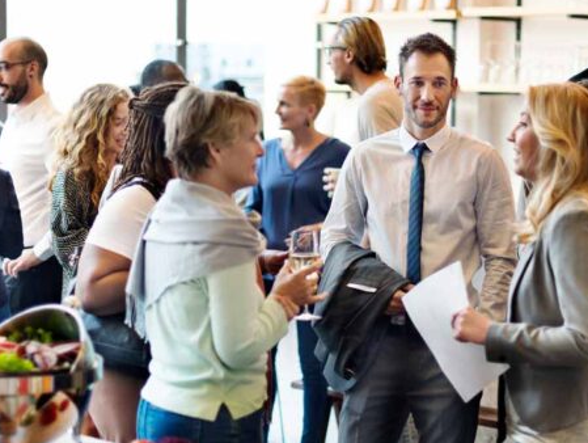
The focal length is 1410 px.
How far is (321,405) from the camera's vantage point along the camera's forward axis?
17.4 ft

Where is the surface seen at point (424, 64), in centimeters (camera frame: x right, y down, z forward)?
(34, -41, 367)

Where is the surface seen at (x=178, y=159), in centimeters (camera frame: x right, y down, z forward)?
(-24, -13, 292)

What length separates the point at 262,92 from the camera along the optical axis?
32.2ft

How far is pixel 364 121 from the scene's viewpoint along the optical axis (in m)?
5.21

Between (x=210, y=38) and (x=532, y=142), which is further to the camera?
(x=210, y=38)

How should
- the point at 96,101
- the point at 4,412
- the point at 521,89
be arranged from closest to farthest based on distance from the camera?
1. the point at 4,412
2. the point at 96,101
3. the point at 521,89

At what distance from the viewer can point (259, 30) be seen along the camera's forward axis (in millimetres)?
9656

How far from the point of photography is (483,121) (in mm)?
8813

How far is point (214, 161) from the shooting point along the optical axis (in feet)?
9.53

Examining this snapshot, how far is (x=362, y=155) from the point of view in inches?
146

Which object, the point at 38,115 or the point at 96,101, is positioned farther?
the point at 38,115

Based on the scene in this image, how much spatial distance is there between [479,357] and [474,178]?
0.50 meters

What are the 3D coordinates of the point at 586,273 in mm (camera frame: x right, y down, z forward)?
(596, 105, 2913)

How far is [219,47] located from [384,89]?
4.11m

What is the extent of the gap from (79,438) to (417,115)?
4.47 feet

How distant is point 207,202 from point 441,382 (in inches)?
36.9

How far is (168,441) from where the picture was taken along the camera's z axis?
2.48 meters

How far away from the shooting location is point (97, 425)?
369 cm

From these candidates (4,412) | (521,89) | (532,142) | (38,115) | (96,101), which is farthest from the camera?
(521,89)

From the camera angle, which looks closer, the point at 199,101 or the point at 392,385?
the point at 199,101

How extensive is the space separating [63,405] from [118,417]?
3.39ft

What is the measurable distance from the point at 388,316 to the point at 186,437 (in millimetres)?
786
